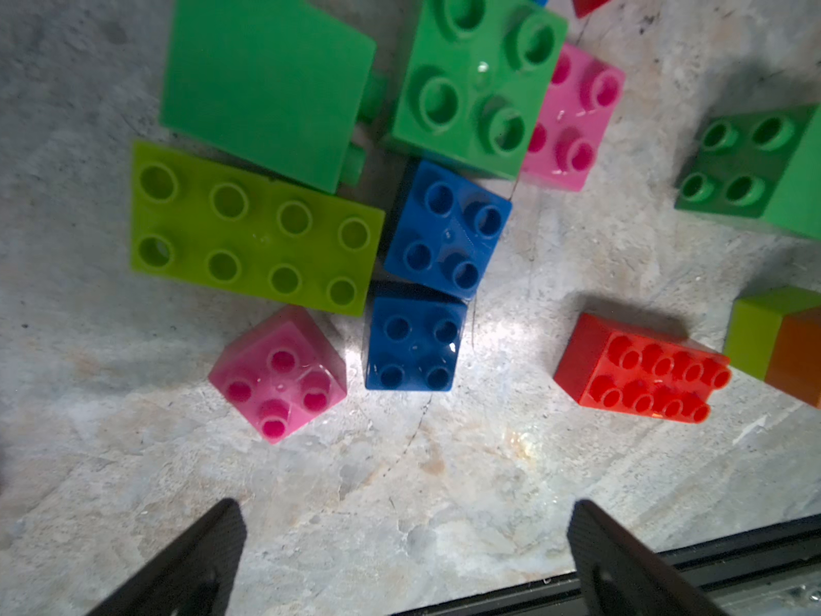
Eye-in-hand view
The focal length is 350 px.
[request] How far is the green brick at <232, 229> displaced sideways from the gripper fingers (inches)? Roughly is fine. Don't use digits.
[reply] Left: two inches
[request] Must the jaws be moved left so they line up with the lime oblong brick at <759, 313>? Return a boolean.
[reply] False
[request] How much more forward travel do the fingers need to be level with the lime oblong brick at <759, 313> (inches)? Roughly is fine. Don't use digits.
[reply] Three inches
